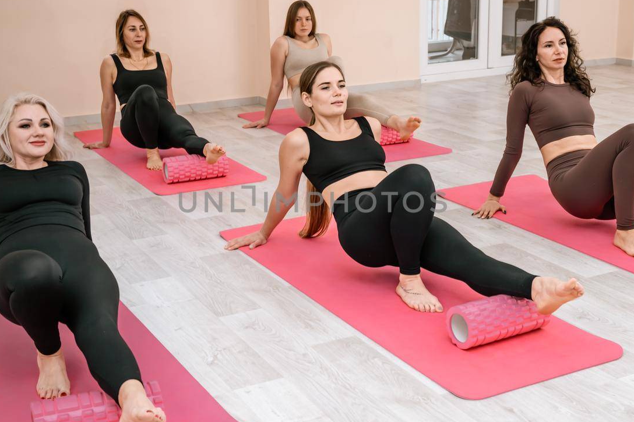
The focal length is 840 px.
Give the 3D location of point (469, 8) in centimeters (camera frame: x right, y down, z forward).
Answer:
(128, -170, 701)

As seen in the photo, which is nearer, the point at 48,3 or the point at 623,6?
the point at 48,3

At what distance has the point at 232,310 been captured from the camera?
2.71 m

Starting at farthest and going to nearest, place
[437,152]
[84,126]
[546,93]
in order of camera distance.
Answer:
1. [84,126]
2. [437,152]
3. [546,93]

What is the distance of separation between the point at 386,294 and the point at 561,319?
1.81ft

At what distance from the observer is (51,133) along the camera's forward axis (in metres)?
2.34

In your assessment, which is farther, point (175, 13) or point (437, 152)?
point (175, 13)

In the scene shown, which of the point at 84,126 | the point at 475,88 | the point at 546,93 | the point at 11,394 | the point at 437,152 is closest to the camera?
the point at 11,394

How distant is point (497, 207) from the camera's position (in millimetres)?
3549

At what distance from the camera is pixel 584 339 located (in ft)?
7.90

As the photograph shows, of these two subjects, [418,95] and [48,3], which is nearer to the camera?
[48,3]

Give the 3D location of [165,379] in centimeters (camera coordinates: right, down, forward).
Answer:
(-40, 45, 223)

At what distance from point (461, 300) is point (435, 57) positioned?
15.4 feet

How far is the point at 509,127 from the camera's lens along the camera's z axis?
3353 millimetres

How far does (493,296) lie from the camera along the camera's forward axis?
242 cm

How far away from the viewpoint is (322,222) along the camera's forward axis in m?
3.19

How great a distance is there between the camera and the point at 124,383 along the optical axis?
1846 mm

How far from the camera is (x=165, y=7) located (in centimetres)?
583

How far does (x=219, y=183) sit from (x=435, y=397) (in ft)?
7.48

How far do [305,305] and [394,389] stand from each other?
61 cm

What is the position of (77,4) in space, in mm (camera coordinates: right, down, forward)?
(-1597, -1381, 5563)

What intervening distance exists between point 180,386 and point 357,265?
3.26 feet

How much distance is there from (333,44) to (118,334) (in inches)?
187
